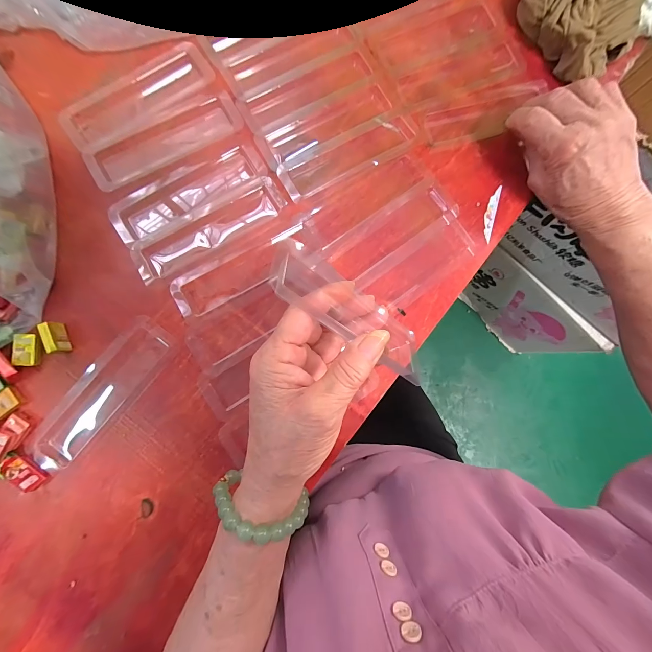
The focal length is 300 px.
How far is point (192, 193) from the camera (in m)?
0.265
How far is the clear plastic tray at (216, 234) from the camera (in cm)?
26.8
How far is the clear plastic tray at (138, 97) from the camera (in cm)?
27.3
